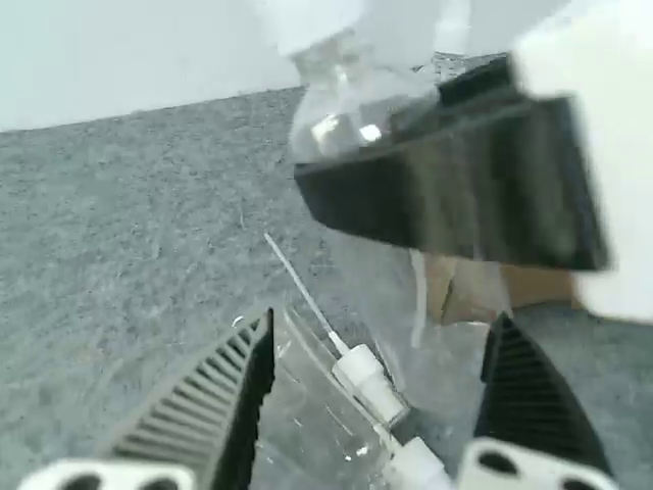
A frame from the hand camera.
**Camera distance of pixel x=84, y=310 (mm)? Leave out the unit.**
288

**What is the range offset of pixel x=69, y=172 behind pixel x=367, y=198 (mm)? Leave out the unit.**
284

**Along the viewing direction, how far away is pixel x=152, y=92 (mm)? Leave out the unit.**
434

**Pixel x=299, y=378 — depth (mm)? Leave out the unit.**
257

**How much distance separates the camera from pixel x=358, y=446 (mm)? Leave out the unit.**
233

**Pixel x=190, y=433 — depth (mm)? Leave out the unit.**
83

